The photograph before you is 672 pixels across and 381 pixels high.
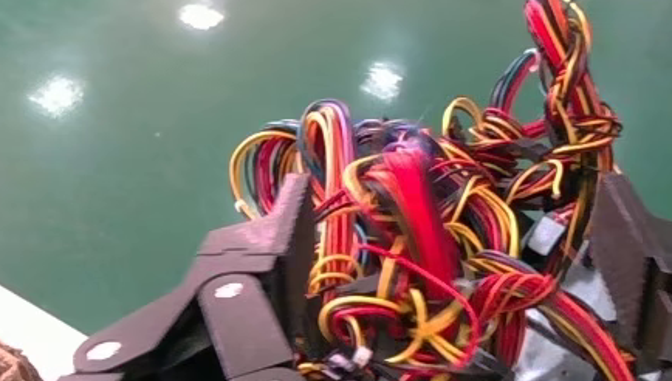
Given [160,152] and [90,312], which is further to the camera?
[160,152]

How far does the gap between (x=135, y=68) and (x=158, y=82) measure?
0.345 ft

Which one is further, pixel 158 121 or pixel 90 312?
pixel 158 121

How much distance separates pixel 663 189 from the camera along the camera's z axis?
2.223m

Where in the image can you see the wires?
(417, 247)

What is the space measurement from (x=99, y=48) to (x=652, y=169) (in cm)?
192.6

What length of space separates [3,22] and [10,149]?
0.674 metres

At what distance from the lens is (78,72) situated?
217.6 centimetres

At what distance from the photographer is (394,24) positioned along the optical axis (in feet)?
8.935

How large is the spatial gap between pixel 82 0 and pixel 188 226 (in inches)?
47.17

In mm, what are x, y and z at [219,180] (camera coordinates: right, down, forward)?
(-311, -29, 1883)

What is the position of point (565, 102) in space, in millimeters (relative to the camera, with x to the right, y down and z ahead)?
(125, -47, 354)

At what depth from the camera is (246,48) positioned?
2408mm

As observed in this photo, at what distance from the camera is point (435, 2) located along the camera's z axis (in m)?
2.936

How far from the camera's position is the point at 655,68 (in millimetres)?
2803

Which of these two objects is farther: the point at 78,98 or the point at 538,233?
the point at 78,98

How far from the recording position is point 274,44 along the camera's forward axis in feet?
8.082

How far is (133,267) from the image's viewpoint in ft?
5.349
